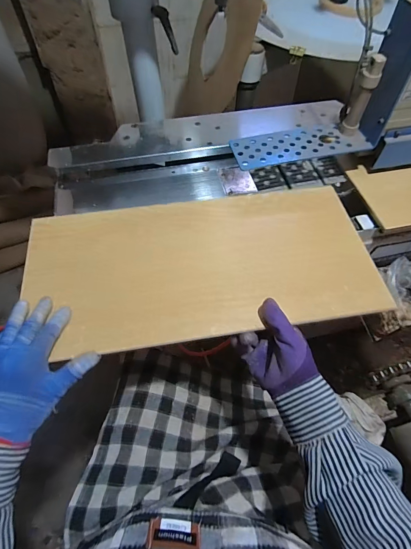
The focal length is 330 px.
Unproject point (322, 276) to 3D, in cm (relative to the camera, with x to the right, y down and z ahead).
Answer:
(16.4, 0.3, 45.8)

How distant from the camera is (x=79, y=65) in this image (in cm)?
171.9

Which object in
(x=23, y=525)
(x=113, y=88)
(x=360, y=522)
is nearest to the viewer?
(x=360, y=522)

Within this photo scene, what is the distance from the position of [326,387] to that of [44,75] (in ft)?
7.235

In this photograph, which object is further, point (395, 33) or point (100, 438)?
point (100, 438)

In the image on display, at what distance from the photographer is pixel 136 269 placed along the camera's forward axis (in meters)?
0.480

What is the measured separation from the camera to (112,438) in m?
0.526

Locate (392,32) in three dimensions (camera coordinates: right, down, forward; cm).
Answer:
(26.3, -33.9, 45.9)

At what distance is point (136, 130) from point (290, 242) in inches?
14.64

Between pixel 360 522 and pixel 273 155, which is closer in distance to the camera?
pixel 360 522

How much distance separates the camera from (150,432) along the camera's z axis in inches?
20.62

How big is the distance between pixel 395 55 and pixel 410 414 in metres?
0.623

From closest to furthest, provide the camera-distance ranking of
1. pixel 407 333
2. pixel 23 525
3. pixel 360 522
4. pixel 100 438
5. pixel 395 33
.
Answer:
pixel 360 522 → pixel 395 33 → pixel 100 438 → pixel 23 525 → pixel 407 333

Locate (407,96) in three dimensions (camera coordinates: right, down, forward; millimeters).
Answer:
(295, -260, 477)

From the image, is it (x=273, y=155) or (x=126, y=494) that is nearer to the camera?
(x=126, y=494)

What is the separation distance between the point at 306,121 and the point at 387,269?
0.332 m

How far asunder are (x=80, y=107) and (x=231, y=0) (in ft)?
3.926

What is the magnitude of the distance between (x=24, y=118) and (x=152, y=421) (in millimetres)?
1790

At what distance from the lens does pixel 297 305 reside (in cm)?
43.5

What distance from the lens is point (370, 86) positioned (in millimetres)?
494

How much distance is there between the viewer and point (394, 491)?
0.336 meters

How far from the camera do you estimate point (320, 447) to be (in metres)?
0.361

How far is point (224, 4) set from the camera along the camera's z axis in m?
1.006
